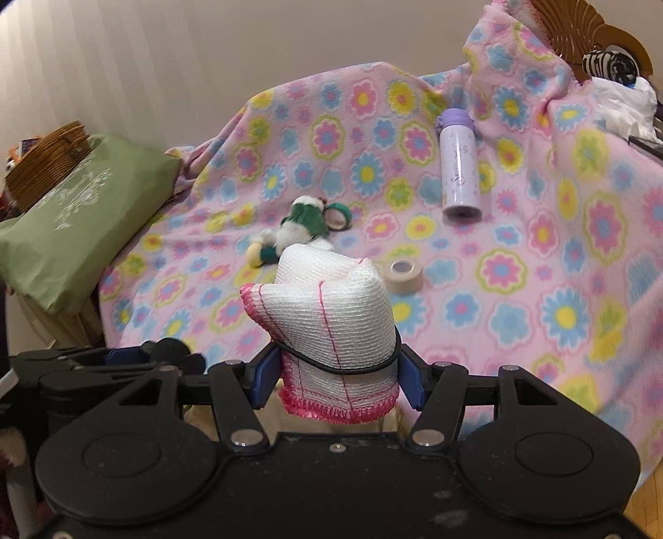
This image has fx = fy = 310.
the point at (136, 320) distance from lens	470 mm.
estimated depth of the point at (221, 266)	531 mm.
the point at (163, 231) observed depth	588 mm.
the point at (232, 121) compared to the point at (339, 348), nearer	The point at (339, 348).
